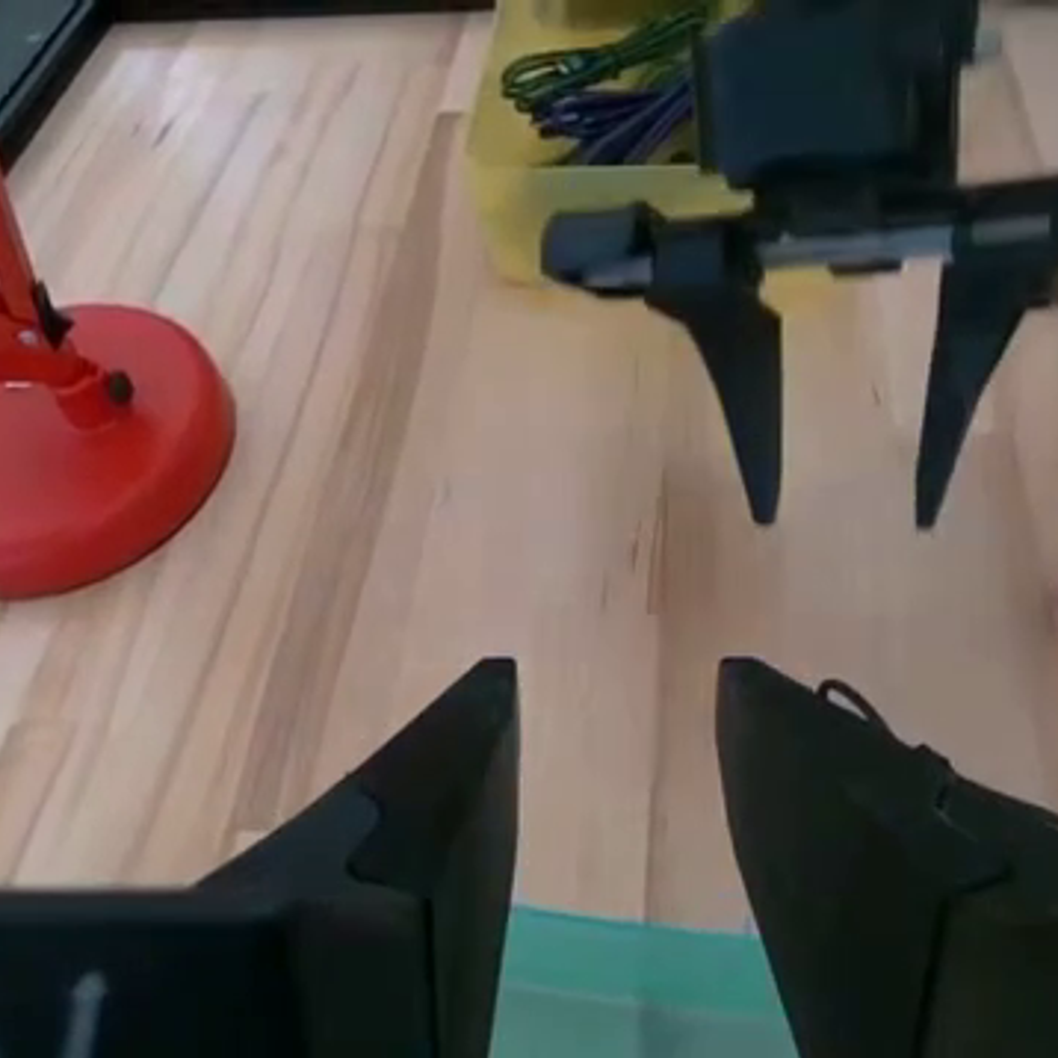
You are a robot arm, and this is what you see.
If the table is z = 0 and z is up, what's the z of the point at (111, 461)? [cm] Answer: 2.5 centimetres
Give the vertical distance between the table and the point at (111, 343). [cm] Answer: 2.7 centimetres
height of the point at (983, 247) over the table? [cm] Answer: 13.9 centimetres
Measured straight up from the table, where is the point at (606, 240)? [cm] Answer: 12.2 centimetres
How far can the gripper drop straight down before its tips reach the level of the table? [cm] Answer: 20.4 centimetres
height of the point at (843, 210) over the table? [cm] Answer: 13.9 centimetres
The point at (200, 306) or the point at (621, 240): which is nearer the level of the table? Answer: the point at (200, 306)
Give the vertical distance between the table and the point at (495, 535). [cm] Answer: 0.0 centimetres
